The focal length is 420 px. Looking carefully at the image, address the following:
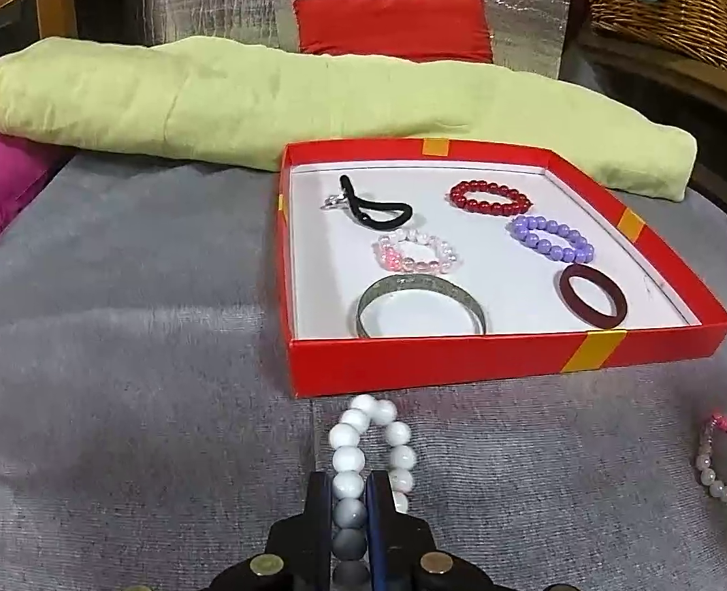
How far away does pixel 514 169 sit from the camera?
388mm

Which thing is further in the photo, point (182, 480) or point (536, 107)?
point (536, 107)

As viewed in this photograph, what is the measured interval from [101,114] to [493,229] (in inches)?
13.91

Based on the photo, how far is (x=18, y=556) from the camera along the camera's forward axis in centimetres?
9.2

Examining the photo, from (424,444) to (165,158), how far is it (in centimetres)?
38.0

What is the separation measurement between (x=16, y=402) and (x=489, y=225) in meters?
0.309

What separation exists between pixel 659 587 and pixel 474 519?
0.083 metres

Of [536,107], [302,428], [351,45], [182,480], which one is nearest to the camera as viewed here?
[182,480]

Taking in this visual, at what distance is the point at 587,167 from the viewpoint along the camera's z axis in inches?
15.75

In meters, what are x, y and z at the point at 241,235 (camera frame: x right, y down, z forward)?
(-0.082, -0.043, 0.275)

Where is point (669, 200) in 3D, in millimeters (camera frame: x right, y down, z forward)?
(420, -155, 457)

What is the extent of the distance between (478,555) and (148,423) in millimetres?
138

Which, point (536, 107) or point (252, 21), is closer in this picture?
point (536, 107)

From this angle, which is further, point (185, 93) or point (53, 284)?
point (185, 93)

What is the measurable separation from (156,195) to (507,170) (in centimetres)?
32.8

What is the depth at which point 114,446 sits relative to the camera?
13.9 cm

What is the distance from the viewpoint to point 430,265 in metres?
0.228

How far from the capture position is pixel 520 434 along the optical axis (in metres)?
0.153

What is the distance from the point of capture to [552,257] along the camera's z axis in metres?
0.254

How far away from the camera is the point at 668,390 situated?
17.5 centimetres

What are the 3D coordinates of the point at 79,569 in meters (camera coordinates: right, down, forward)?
(-0.098, 0.089, 0.095)

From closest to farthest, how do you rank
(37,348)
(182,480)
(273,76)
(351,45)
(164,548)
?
(164,548) < (182,480) < (37,348) < (273,76) < (351,45)

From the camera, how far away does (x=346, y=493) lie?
11.0 centimetres
